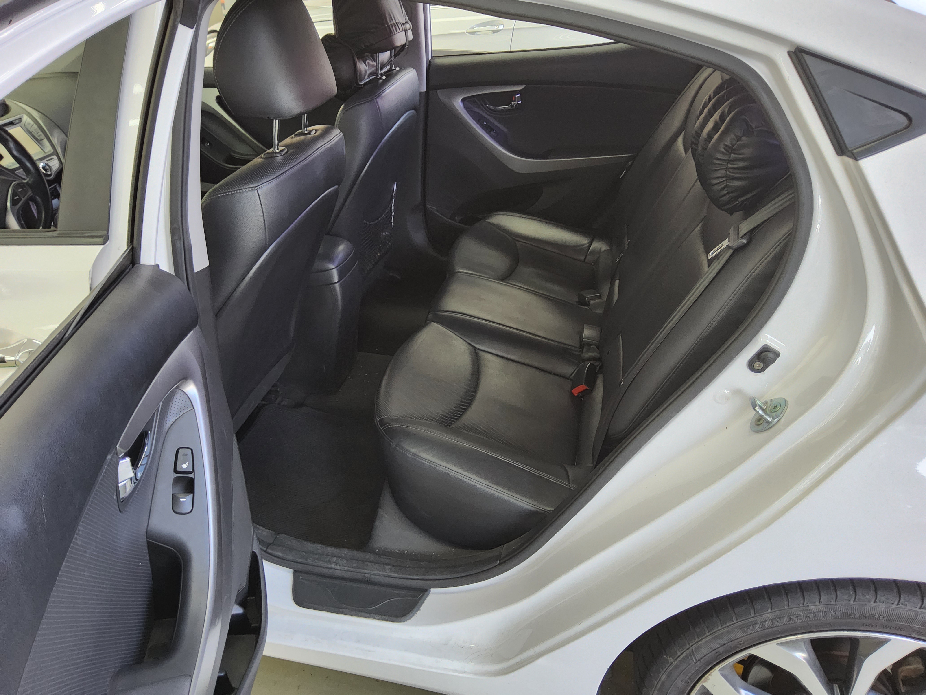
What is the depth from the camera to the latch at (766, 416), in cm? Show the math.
Opposite edges: (750, 402), (788, 402)
True span parallel to the image plane ≈ 5.1 cm
Span in the image = 788 - 750 = 38 px
Focal length ≈ 670 px
Depth = focal length × true span / span in the image = 670 × 5.1 / 38 = 89.9 cm
